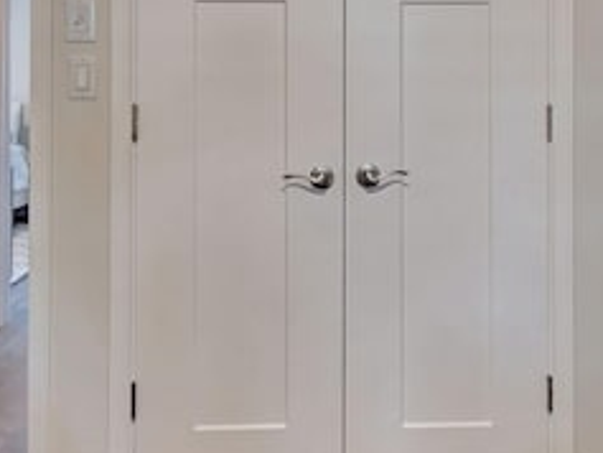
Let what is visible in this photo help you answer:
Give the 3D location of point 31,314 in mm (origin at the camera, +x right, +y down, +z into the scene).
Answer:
(-716, 227, 2268)

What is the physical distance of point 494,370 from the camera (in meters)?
2.28

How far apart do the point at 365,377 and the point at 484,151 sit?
2.31 ft

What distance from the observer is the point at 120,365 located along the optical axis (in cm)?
227

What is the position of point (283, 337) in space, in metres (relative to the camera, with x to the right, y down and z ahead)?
(-0.04, 0.30, 2.28)

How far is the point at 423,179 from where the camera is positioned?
2232 millimetres

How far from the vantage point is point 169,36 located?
2187 millimetres

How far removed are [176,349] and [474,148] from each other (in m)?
0.98

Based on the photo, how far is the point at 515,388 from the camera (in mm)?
2290

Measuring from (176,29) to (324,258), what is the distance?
74 centimetres

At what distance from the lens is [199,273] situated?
2261mm

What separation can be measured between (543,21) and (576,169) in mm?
416

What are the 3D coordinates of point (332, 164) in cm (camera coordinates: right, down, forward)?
(9, -17, 222)

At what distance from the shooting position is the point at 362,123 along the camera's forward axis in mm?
2212

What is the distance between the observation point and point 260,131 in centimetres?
222

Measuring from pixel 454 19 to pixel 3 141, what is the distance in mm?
2717

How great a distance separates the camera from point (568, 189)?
2.22 metres

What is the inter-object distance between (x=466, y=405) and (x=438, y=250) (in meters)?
0.44
